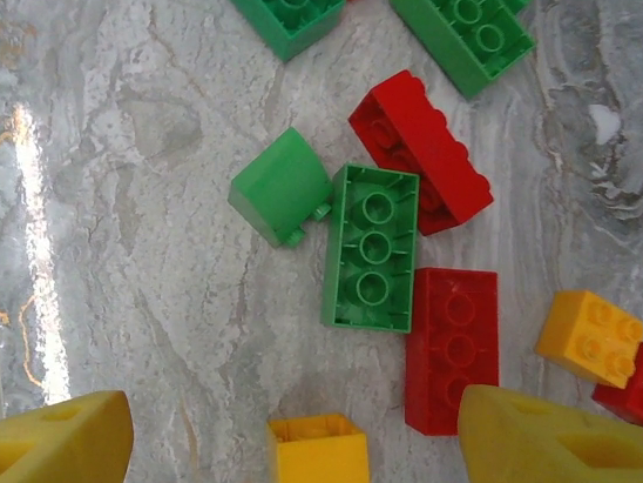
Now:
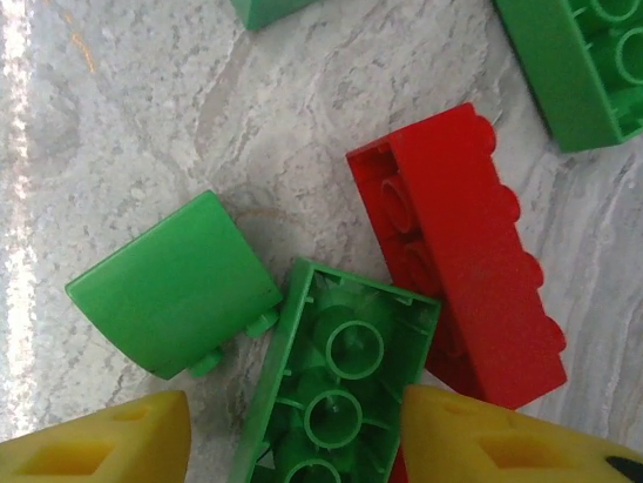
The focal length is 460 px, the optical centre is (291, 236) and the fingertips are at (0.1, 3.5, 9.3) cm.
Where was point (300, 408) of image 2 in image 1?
[355, 246]
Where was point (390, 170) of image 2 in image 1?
[375, 114]
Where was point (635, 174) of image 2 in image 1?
[515, 107]
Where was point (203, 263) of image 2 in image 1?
[294, 164]
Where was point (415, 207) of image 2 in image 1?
[392, 122]
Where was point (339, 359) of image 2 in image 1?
[371, 215]
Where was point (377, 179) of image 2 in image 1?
[368, 125]
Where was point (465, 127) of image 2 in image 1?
[407, 81]
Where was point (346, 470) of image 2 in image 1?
[389, 281]
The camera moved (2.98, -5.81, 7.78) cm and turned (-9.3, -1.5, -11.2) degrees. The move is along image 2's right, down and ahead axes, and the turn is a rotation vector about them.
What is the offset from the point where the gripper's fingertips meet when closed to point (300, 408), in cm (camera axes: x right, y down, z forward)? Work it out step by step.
In image 1: (355, 246)
Lens distortion: small
Corrected for the turn = (355, 246) rotated by (9.3, 1.5, 11.2) degrees = (372, 185)
Shift in y = 185 - 408 = -223 px
Pixels from centre = 185 - 236 = -51 px
Depth = (focal length · move down - pixels from centre · move ahead) / shift = (460 · (-5.81) - (-51) · 7.78) / (-223) = (-2672.6 - (-396.78)) / (-223) = -2275.82 / (-223) = 10.2 cm
Right of the camera = (x - centre x) · depth / focal length = (300 - 291) · 10.2 / 460 = 0.2 cm
Down from the camera = (y - centre y) · depth / focal length = (408 - 236) · 10.2 / 460 = 3.8 cm
Offset = (right, down, depth) - fingertips = (0.2, 3.8, 10.2) - (0.1, 3.5, 9.3) = (0.1, 0.3, 0.9) cm
Between the fingers? maybe
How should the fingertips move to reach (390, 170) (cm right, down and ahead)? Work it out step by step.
In image 1: (375, 114)
Lens distortion: small
Corrected for the turn = (375, 114) rotated by (9.3, 1.5, 11.2) degrees = (424, 51)
Shift in y = 51 - 170 = -119 px
Pixels from centre = 51 - 236 = -185 px
Depth = (focal length · move down - pixels from centre · move ahead) / shift = (460 · (-5.81) - (-185) · 7.78) / (-119) = (-2672.6 - (-1439.3)) / (-119) = -1233.3 / (-119) = 10.4 cm
Right of the camera = (x - centre x) · depth / focal length = (390 - 291) · 10.4 / 460 = 2.2 cm
Down from the camera = (y - centre y) · depth / focal length = (170 - 236) · 10.4 / 460 = -1.5 cm
Offset = (right, down, depth) - fingertips = (2.2, -1.5, 10.4) - (0.1, 3.5, 9.3) = (2.1, -5.0, 1.1) cm
Between the fingers? no
